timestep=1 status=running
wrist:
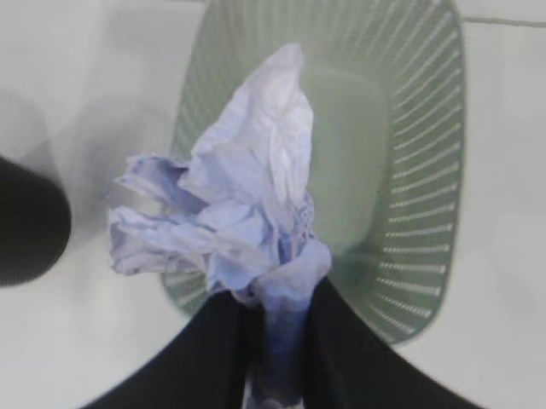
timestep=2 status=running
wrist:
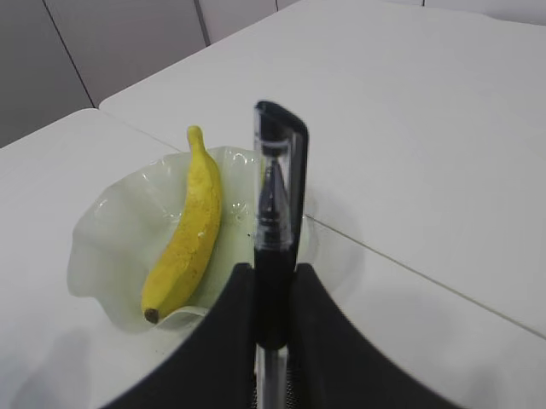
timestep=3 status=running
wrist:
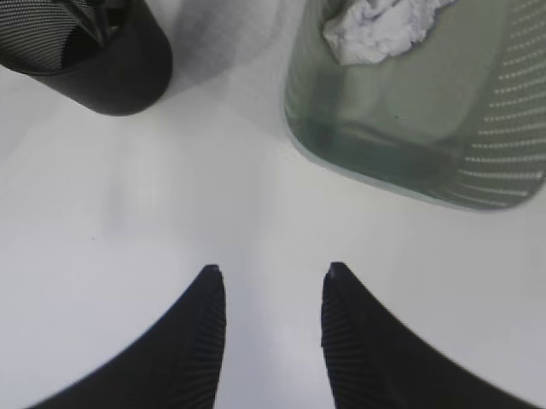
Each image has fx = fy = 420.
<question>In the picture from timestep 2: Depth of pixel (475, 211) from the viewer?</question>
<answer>About 408 mm from the camera.</answer>
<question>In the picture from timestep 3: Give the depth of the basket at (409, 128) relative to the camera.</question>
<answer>Looks like 309 mm.</answer>
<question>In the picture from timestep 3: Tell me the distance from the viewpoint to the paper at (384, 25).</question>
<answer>The paper at (384, 25) sits about 280 mm away.</answer>
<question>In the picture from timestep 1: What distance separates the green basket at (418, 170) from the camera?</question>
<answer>Looks like 276 mm.</answer>
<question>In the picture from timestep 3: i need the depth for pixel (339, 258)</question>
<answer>The camera is 305 mm from pixel (339, 258).</answer>
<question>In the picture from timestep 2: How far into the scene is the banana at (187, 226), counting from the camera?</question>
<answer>The camera is 396 mm from the banana at (187, 226).</answer>
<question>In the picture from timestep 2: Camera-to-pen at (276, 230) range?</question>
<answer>Looks like 104 mm.</answer>
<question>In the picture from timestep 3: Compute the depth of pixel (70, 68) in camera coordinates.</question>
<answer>Around 208 mm.</answer>
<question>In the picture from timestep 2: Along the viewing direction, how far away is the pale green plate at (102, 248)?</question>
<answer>Around 388 mm.</answer>
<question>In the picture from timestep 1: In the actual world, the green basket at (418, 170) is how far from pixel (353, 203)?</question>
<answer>They're about 54 mm apart.</answer>
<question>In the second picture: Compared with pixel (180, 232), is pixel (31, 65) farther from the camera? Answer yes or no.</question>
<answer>Yes.</answer>
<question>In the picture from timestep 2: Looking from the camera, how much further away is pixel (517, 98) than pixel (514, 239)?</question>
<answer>Pixel (517, 98) is 169 mm farther back.</answer>
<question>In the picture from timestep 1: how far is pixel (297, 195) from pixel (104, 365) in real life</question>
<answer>roughly 259 mm</answer>
